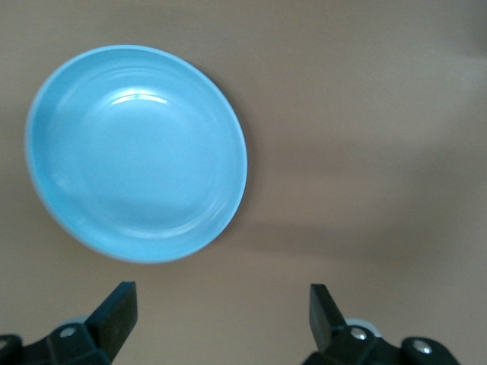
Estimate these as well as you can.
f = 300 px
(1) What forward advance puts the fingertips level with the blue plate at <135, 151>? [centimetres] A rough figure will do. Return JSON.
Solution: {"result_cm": 13}
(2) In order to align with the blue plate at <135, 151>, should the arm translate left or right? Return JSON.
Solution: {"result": "left"}
